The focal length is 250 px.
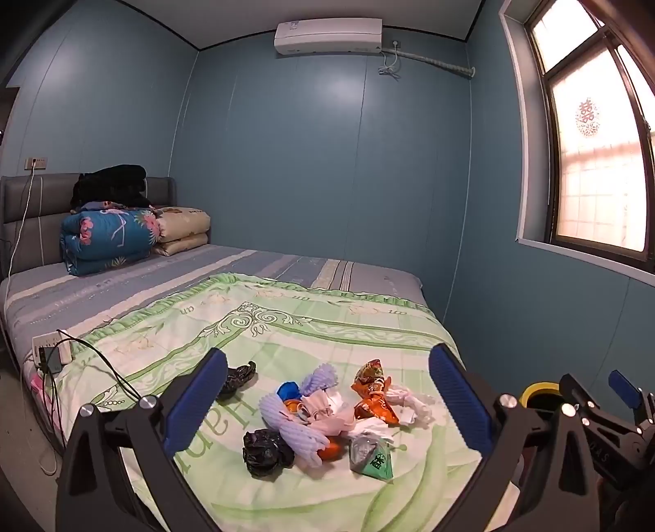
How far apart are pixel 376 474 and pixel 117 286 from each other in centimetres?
122.8

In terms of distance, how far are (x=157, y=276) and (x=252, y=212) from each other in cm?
103.4

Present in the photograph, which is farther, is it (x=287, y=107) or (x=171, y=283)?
(x=287, y=107)

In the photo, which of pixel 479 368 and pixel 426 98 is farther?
pixel 426 98

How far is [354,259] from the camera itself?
1870mm

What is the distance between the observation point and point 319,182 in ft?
5.86

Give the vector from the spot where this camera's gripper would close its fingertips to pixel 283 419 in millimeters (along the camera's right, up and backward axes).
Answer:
(-62, -165, -180)

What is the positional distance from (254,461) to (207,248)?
73.94 inches

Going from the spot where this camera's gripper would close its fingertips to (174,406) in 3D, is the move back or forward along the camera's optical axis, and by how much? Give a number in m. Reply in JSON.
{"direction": "back", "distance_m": 0.062}

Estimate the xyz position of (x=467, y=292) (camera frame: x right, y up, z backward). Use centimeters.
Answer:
(88.9, -9.2, -142.9)

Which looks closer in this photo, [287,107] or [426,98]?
[426,98]

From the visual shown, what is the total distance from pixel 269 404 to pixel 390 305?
2.109ft

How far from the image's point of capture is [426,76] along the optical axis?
1398 millimetres

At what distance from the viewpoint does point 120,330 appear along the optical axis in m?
0.51

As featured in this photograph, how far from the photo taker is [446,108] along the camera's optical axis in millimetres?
1438

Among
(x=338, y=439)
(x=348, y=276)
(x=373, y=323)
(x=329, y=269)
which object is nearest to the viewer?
(x=338, y=439)

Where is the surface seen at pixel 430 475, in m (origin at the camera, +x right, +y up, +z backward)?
(0.145, -0.280, -0.252)

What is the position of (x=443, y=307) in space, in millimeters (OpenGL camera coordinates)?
(897, -226, -1800)

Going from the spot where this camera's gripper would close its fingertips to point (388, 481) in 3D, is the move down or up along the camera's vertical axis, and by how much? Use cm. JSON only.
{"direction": "down", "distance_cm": 24.1}

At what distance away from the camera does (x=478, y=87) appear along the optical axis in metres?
1.19

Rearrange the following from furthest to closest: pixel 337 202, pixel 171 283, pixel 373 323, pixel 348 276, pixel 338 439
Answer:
pixel 337 202 → pixel 348 276 → pixel 171 283 → pixel 373 323 → pixel 338 439

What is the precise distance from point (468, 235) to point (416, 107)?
104.1 centimetres

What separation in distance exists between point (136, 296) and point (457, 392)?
1.10 meters

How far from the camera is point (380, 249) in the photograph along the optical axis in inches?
71.31

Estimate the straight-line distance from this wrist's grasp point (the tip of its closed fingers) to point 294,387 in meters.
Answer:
0.35

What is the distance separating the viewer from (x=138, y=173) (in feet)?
3.87

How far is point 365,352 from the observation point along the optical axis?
0.60 metres
